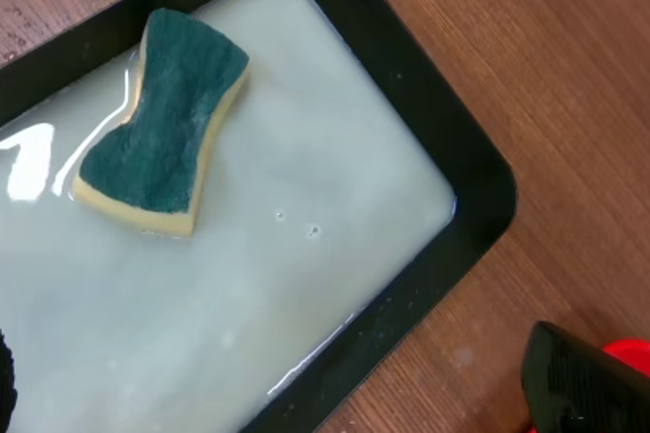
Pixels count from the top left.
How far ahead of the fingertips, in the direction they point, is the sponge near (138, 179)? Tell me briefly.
Roughly 4.6 in.
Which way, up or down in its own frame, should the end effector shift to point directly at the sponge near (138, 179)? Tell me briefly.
Go down.
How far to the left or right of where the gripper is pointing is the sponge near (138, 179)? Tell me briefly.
Roughly 2.1 in left for the sponge near (138, 179).
